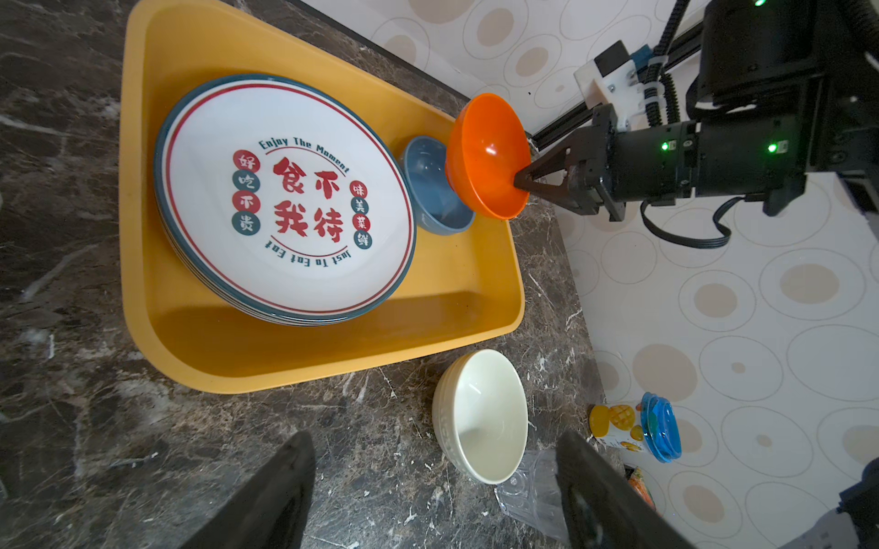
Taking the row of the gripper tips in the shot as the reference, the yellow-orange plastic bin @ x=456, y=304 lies above it.
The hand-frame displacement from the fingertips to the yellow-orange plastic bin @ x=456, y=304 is 3.0 cm to the right, 12.2 cm down and 27.8 cm forward.
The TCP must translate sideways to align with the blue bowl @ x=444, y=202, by 1.7 cm to the right.
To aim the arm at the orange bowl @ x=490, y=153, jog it 6.5 cm to the right and 4.7 cm up.
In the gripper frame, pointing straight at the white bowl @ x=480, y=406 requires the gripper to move down.
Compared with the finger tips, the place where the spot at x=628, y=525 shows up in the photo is lower.
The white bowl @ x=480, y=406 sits 28.4 cm from the gripper's fingertips.
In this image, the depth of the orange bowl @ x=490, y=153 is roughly 34.5 cm.
